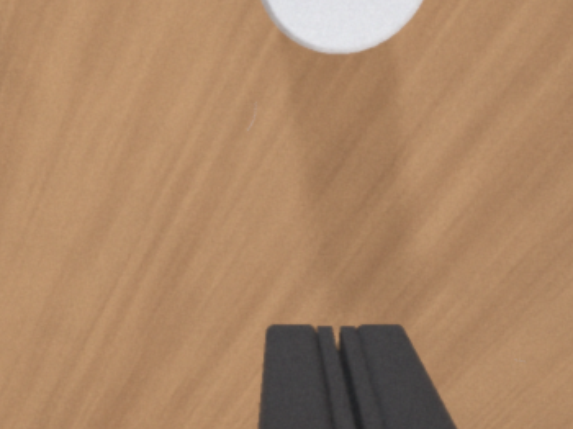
**how far till the fingertips are even with point (459, 131)
(in meters)**
0.063 m

**Point (459, 131): lateral and vertical shift needed to align the TCP (meters)?**
Right 0.038 m; up 0.014 m

**For alignment with point (239, 338), would you move the gripper left or right?**
Left

**What about point (295, 190), within 0.1 m of the jaw tips? Yes or no?**
Yes

**How far past the fingertips, in the pointing direction, is point (239, 338) (meters)?**
0.069 m

